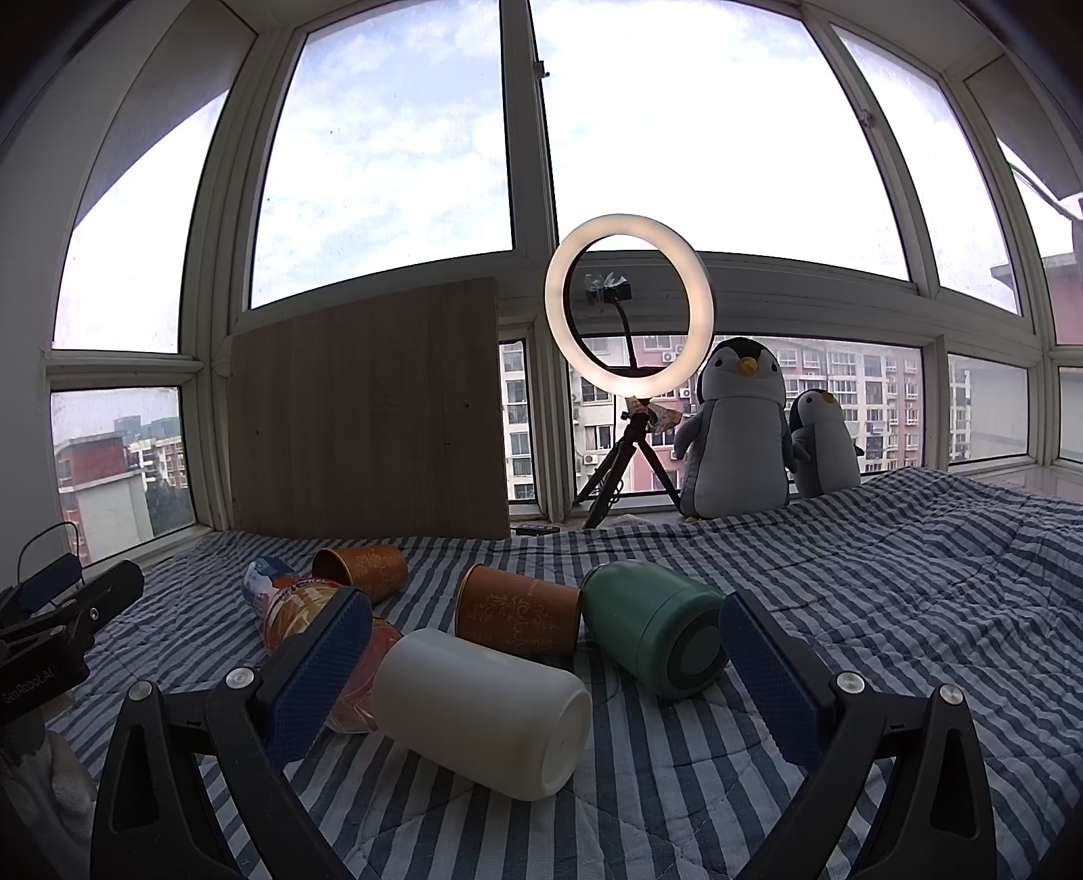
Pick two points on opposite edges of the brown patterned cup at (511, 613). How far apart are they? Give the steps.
Physical span: about 8.9 cm
Endpoints: (456, 600), (579, 629)
Apparent span = sqrt((579 - 456)^2 + (629 - 600)^2) = 126 px
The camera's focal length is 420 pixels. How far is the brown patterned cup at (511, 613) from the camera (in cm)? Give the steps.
Distance = focal length * physical span / apparent span = 420 * 8.9 / 126 = 29.7 cm
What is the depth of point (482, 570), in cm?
30.8
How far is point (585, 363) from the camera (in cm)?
59.0
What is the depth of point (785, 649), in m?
0.07
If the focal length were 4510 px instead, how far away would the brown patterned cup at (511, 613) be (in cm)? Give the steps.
Distance = focal length * physical span / apparent span = 4510 * 8.9 / 126 = 318.6 cm
